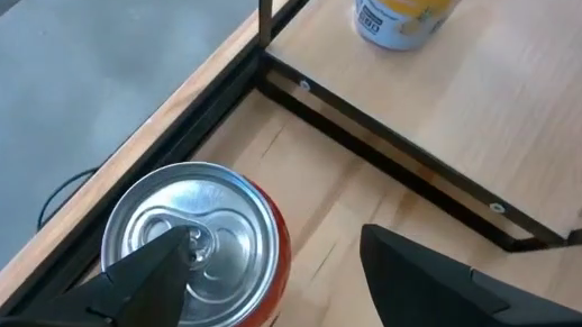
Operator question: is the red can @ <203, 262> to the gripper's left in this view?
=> Yes.
